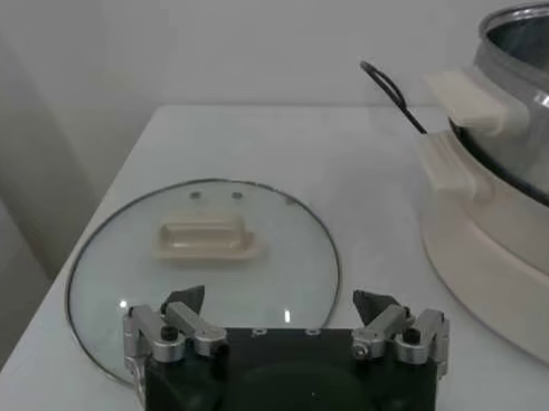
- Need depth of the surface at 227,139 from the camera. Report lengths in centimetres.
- 57 centimetres
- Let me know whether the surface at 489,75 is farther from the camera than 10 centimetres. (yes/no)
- yes
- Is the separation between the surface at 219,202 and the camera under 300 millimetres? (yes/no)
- no
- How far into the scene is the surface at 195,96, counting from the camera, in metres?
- 0.65 metres
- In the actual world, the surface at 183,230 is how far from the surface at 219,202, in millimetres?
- 96 millimetres
